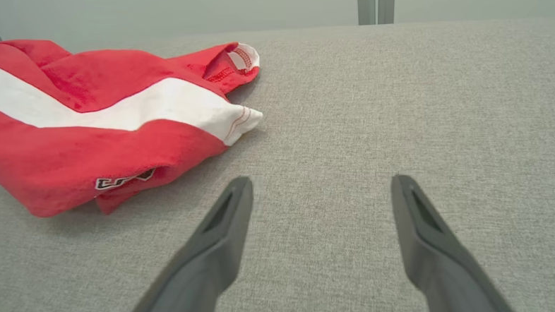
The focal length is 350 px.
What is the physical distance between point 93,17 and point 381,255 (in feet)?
3.112

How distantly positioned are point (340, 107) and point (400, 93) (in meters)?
0.053

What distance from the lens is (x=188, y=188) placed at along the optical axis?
251 millimetres

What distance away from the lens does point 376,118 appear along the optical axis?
268 millimetres

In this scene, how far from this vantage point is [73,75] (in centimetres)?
29.1

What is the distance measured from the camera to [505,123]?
0.784 feet

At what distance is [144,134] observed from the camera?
0.737 feet

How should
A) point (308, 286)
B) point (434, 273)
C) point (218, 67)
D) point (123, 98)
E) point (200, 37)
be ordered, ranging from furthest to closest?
point (200, 37) > point (218, 67) > point (123, 98) > point (308, 286) > point (434, 273)

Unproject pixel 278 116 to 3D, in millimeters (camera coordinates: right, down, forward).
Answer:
(2, -33, 294)

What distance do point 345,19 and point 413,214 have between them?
0.729 metres

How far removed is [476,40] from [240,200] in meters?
0.359

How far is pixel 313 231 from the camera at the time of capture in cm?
20.6

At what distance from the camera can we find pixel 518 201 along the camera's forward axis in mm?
192

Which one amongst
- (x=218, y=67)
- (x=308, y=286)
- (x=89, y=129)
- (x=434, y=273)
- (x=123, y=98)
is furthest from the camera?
(x=218, y=67)

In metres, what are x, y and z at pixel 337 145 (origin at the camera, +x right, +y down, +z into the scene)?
(0.045, -0.007, 0.253)

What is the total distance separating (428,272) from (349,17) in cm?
74.1

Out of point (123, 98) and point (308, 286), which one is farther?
point (123, 98)

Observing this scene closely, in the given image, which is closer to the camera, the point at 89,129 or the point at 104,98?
the point at 89,129

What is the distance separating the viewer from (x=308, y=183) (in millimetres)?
232

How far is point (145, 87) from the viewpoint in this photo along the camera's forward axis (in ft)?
0.839

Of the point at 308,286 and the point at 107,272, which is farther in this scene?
the point at 107,272

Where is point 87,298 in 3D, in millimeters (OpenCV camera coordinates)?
(-111, 83, 211)

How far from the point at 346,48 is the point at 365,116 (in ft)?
0.445
